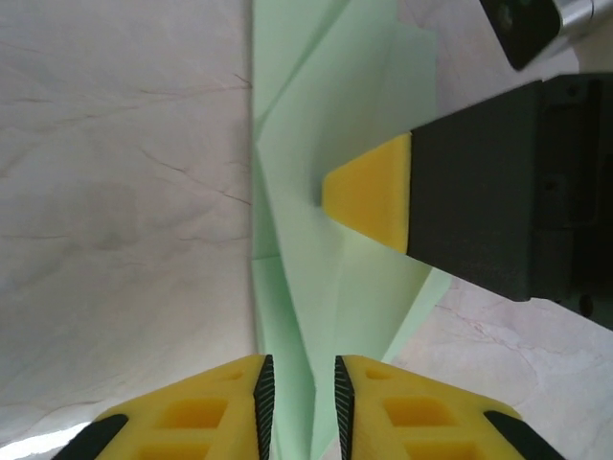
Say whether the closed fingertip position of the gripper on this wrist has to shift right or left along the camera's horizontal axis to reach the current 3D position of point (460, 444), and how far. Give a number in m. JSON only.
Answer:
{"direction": "right", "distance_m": 0.023}

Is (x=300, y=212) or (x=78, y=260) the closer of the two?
(x=78, y=260)

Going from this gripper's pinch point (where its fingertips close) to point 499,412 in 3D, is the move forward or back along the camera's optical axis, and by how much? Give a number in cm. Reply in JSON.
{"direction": "back", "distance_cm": 3.1}

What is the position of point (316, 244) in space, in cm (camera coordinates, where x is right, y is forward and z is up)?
(0.6, 14.9, -0.5)

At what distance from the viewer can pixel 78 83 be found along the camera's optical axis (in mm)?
107

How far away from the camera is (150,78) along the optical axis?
0.384 feet

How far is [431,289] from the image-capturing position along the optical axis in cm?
18.2

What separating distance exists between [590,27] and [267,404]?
0.154 metres

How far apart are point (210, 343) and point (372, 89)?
121mm

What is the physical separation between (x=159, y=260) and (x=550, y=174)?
4.66 inches

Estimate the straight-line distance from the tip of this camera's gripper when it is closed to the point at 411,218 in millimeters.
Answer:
52

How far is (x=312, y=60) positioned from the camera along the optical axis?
145 millimetres

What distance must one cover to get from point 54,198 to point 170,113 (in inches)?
1.68

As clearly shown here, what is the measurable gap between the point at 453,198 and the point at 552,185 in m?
0.028

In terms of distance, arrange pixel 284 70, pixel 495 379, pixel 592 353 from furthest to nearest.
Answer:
pixel 592 353, pixel 495 379, pixel 284 70

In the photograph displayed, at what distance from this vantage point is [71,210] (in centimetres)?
10.8

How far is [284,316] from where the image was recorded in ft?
0.470

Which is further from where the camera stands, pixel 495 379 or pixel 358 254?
pixel 495 379

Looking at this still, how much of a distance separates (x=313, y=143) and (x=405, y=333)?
0.097m

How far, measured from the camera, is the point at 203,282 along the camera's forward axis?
0.419 feet

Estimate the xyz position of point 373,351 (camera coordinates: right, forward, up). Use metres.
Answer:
(0.032, 0.165, -0.053)

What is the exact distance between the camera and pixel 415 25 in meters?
0.171

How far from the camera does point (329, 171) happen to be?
0.494ft

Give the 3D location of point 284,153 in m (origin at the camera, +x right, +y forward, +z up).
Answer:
(-0.006, 0.141, 0.029)

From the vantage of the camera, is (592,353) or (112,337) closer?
(112,337)

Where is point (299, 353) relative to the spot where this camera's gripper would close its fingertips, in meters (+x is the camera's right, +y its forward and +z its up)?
(-0.001, 0.054, -0.012)

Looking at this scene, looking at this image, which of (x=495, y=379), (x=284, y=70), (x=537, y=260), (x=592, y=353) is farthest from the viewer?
(x=592, y=353)
